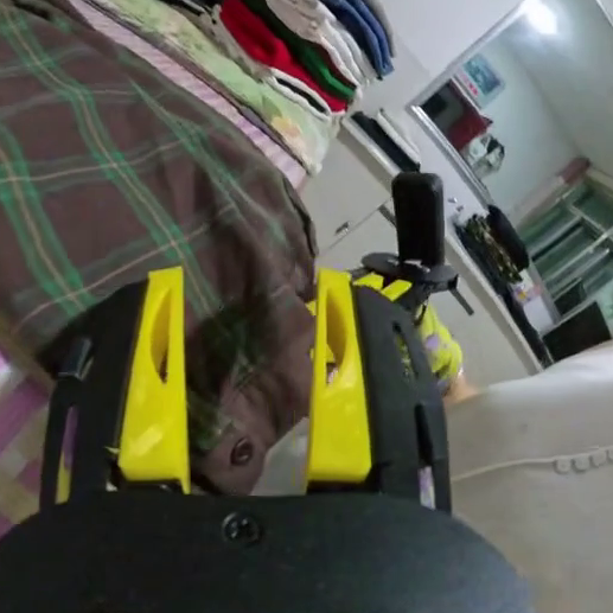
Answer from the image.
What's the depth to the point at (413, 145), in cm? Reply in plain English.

About 150.8 cm.

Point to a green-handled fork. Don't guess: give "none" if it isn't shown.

none

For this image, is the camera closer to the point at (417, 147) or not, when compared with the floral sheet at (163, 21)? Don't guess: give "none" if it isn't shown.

No.

